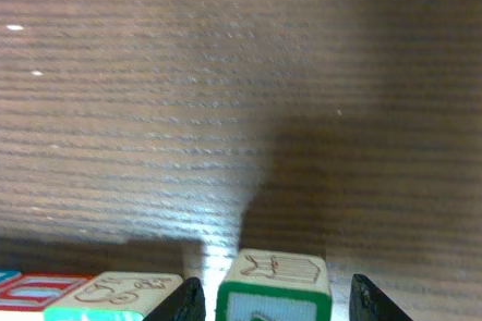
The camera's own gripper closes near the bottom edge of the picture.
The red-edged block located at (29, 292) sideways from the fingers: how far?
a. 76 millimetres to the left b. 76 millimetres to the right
a. 76 millimetres to the left
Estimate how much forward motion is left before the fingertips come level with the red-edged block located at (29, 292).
14 millimetres
